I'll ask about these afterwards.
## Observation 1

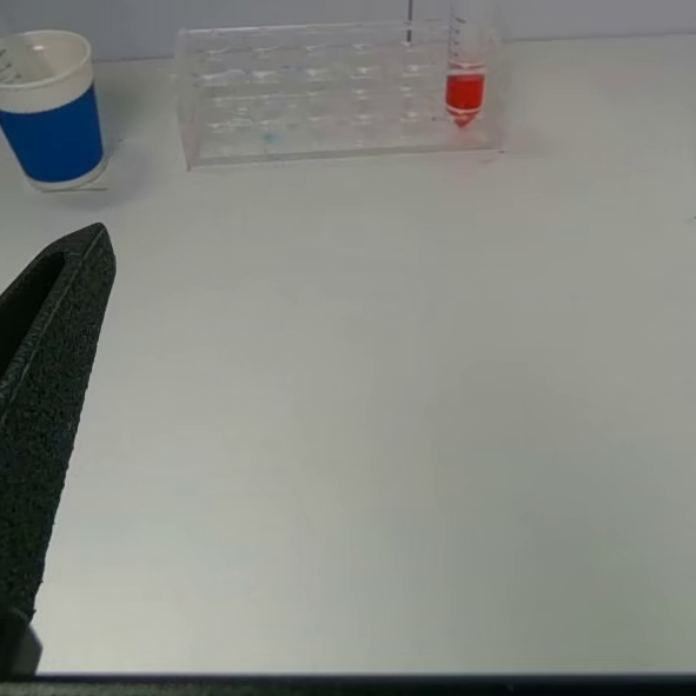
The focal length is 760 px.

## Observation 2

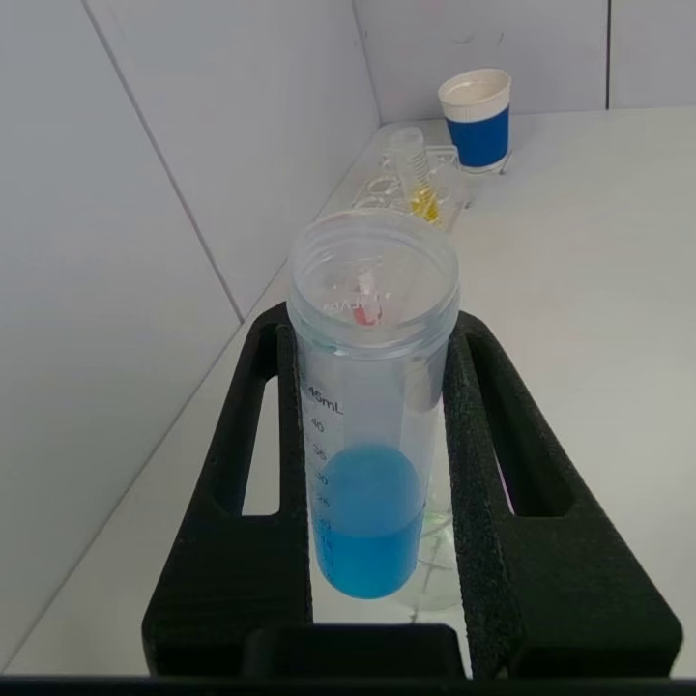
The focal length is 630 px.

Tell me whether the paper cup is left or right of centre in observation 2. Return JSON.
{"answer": "right"}
